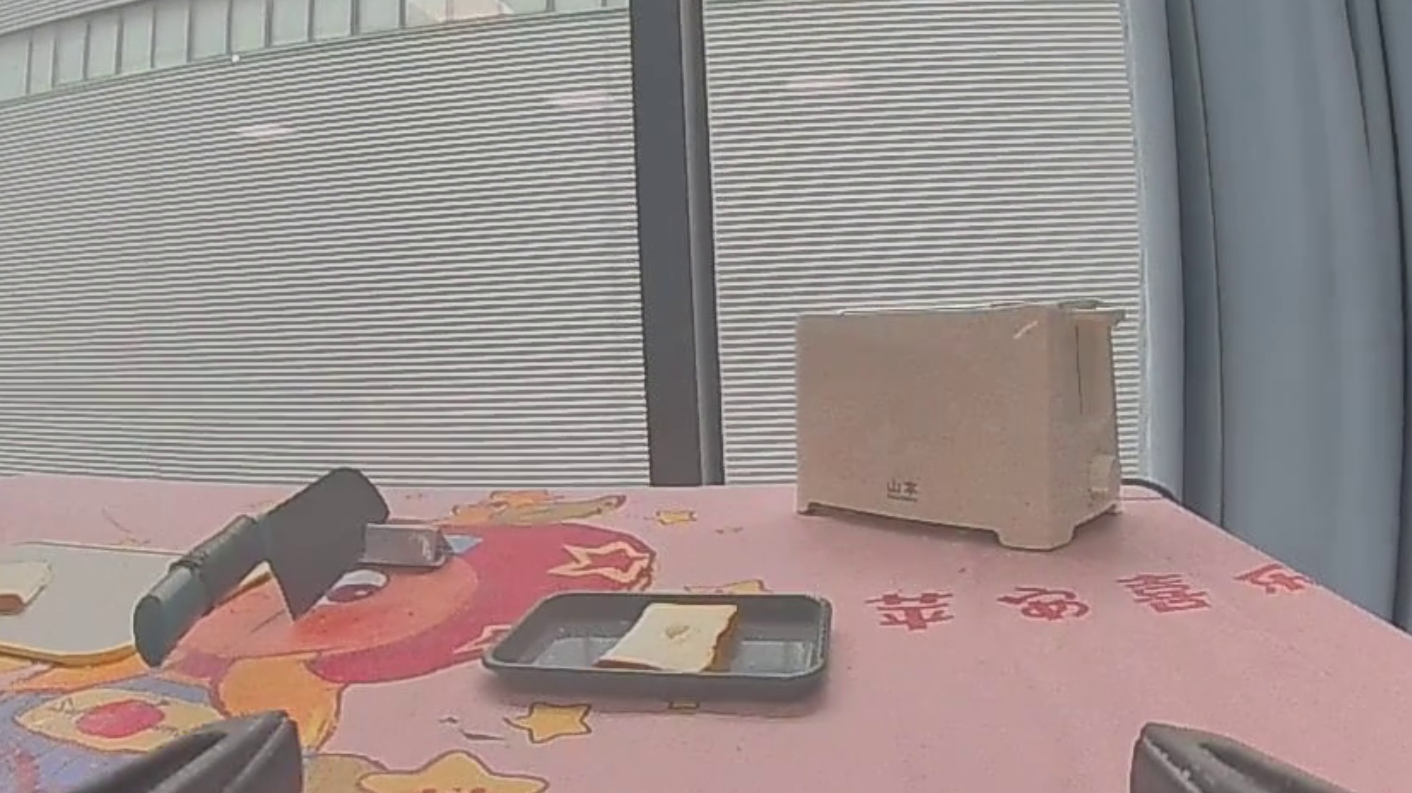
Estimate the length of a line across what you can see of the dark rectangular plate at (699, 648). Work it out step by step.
Actual size ≈ 16.3 cm
Endpoints: (489, 645), (828, 651)
Apparent size = √((828 − 489)² + (651 − 645)²) = 339 px
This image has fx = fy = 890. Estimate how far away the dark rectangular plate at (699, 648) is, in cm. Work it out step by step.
Distance = focal length × actual size / apparent size = 890 × 16.3 / 339 = 42.8 cm
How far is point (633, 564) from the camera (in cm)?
57.5
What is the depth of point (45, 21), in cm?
132.4
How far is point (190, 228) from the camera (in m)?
1.29
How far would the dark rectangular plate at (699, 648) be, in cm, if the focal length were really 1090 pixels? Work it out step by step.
Distance = focal length × actual size / apparent size = 1090 × 16.3 / 339 = 52.4 cm
